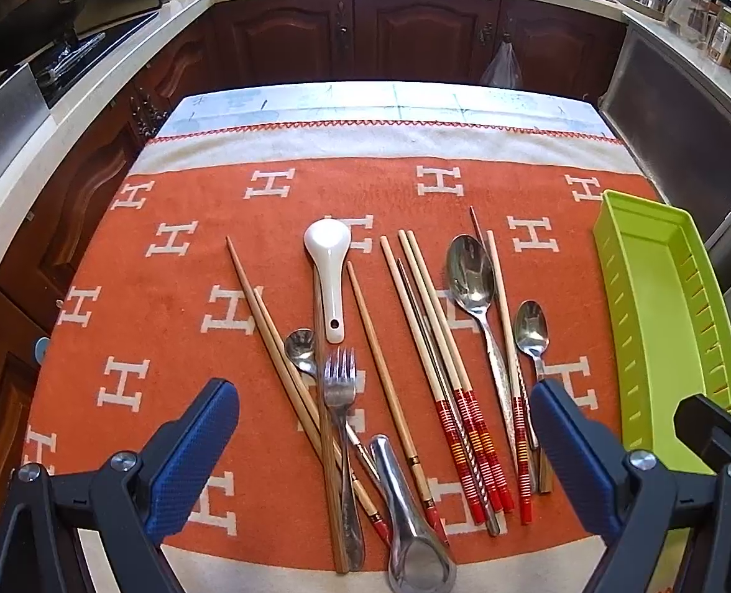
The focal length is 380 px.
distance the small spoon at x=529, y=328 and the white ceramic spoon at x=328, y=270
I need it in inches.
approx. 6.5 inches
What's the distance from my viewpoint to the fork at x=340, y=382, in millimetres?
approx. 248 millimetres
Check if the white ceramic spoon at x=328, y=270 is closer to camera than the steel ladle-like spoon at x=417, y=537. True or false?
false
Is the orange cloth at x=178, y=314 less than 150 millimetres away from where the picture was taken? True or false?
false
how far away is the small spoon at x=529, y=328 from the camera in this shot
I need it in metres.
approx. 0.274 metres
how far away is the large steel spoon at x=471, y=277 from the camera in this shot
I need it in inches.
approx. 11.5 inches
